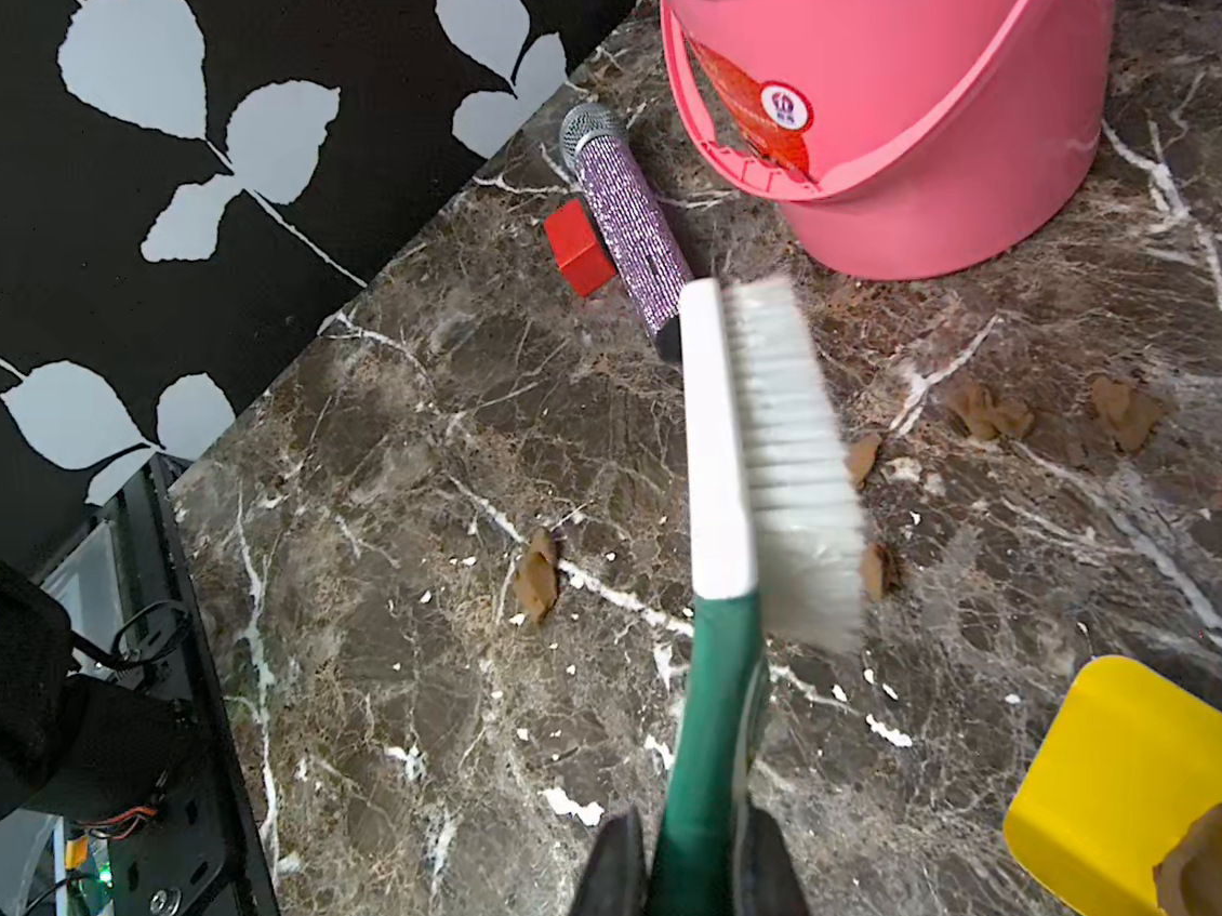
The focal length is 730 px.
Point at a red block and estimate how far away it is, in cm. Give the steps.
Location: (574, 243)
Endpoints: (558, 210), (597, 290)
Apparent span = sqrt((597 - 558)**2 + (290 - 210)**2) = 89 px
Real span ~ 5.9 cm
Distance = focal length * real span / apparent span = 730 * 5.9 / 89 = 48.4 cm
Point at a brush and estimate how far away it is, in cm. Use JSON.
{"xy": [776, 523], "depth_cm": 11.6}
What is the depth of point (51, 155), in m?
0.519
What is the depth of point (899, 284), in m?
0.370
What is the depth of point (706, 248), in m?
0.454
